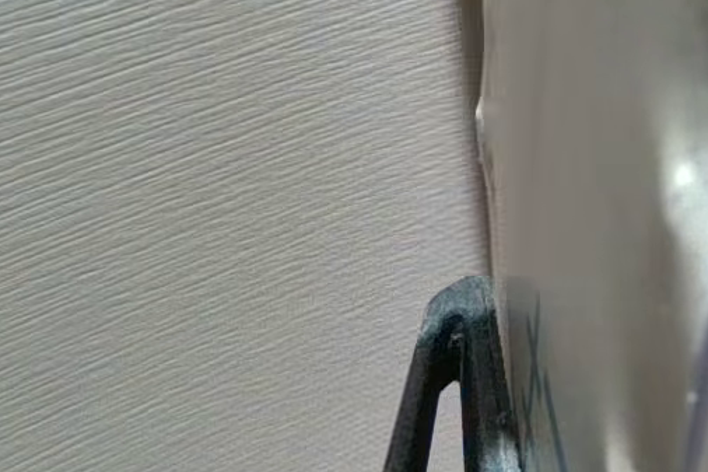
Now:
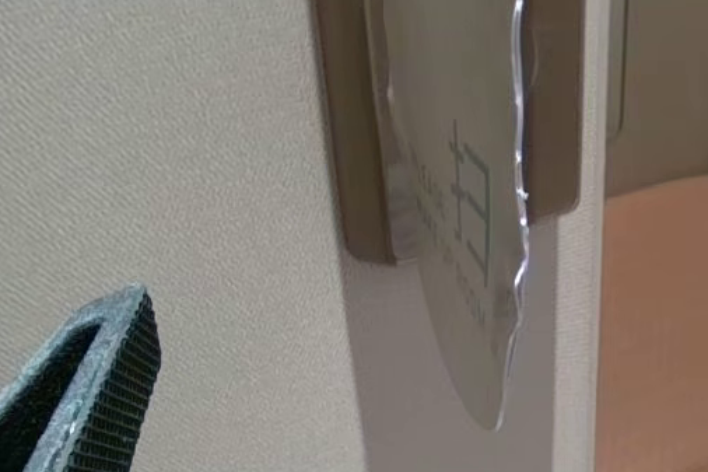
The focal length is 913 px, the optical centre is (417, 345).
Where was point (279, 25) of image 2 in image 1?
[425, 14]
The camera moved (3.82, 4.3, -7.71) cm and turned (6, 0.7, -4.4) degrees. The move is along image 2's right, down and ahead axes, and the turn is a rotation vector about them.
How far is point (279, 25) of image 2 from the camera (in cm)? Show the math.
In image 1: (425, 14)
Lens distortion: small
Without the rotation = (425, 14) rotated by (-6, -0.7, 4.4) degrees = (435, 120)
Disparity in x = 435 - 279 = 156 px
Pixels from centre = 435 - 417 = 18 px
Depth = (focal length * move right - pixels from centre * move ahead) / disparity = (913 * 3.82 - 18 * (-7.71)) / 156 = (3487.66 - (-138.78)) / 156 = 3626.44 / 156 = 23.2 cm
